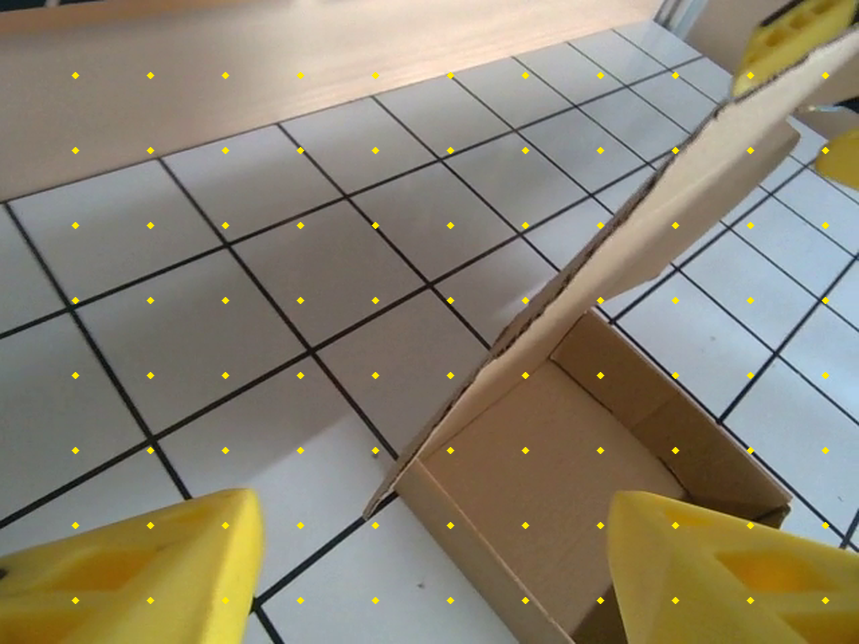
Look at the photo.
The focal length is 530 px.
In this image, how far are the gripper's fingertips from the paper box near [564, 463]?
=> 25cm in a straight line.
